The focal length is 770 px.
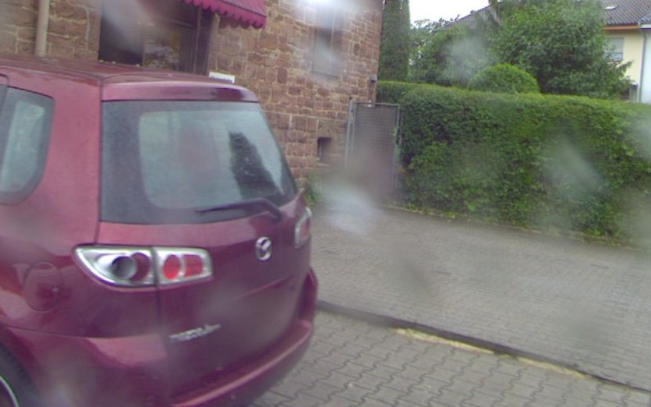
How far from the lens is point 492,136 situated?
41.3 feet

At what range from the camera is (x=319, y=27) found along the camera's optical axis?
1308 centimetres

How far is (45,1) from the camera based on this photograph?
7070 mm

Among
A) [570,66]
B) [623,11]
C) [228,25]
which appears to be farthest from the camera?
[623,11]

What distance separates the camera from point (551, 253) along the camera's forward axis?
10205 millimetres

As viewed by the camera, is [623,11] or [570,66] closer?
[570,66]

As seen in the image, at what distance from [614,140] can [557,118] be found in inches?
35.1

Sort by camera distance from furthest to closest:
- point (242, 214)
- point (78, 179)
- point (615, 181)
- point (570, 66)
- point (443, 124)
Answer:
point (570, 66), point (443, 124), point (615, 181), point (242, 214), point (78, 179)

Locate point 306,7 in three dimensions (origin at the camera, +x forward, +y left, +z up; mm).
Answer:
(12145, 304, 3028)

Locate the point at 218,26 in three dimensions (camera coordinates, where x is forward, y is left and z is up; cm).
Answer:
(998, 142, 225)

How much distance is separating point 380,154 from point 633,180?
4.05 m

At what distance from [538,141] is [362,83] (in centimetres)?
370

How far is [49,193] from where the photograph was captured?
151 inches

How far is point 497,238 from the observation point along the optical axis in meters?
11.2

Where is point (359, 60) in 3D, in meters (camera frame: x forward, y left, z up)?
(14.31, -0.64, 2.58)

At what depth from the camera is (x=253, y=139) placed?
3405 millimetres

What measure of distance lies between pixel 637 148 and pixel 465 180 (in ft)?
8.52

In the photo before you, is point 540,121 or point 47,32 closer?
point 47,32

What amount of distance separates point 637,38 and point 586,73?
25.7 meters

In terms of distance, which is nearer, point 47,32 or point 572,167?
point 47,32

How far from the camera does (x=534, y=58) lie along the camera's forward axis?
1858 centimetres

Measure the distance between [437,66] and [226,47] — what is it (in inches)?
1294

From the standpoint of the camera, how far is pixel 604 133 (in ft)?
38.9
